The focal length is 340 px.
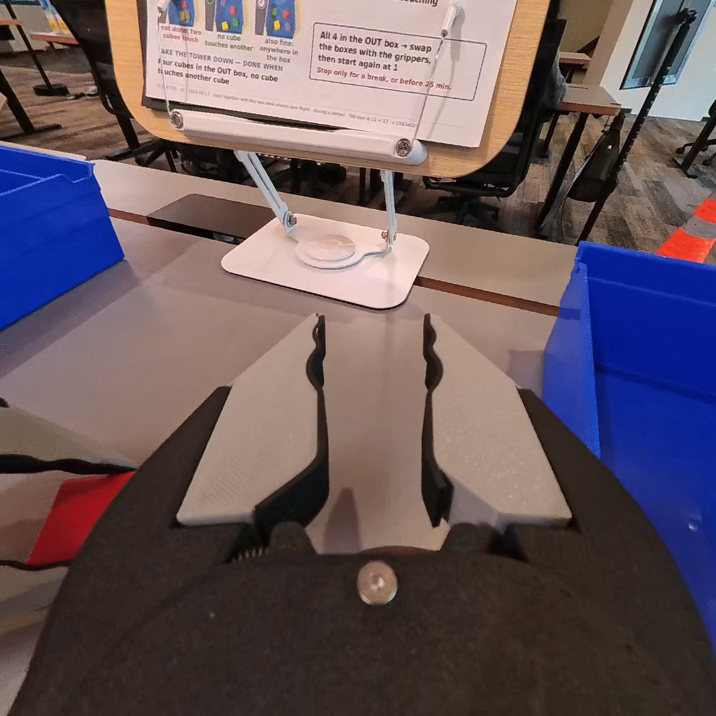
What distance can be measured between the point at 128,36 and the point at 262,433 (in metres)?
0.387

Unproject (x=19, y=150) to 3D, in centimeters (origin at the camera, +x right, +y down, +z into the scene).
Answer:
(-35.8, -22.1, 37.5)

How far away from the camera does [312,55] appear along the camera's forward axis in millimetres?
252

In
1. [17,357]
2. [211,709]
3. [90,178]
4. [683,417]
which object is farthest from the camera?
[90,178]

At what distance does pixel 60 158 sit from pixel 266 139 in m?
0.251

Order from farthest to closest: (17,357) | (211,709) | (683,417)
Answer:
(17,357)
(683,417)
(211,709)

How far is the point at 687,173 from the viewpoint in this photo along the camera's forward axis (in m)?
3.002

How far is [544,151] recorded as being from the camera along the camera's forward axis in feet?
10.775

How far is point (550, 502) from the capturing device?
0.064 metres

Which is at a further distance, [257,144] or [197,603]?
[257,144]

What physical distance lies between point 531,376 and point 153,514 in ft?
0.967

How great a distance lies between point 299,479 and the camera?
70mm

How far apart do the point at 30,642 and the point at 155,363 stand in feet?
0.603

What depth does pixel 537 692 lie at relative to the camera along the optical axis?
40mm

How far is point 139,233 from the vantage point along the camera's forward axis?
0.463 m

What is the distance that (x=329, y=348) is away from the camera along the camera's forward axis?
314 mm

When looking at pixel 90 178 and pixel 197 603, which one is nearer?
pixel 197 603

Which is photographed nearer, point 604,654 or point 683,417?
point 604,654

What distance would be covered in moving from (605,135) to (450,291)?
193.6 cm

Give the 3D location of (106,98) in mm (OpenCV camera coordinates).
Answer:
(-1751, -1822, 2430)

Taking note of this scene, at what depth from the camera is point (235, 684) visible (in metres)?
0.042

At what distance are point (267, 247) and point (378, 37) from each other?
251 millimetres

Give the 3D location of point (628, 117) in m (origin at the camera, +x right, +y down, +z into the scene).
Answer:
(3.861, -3.430, 4.534)
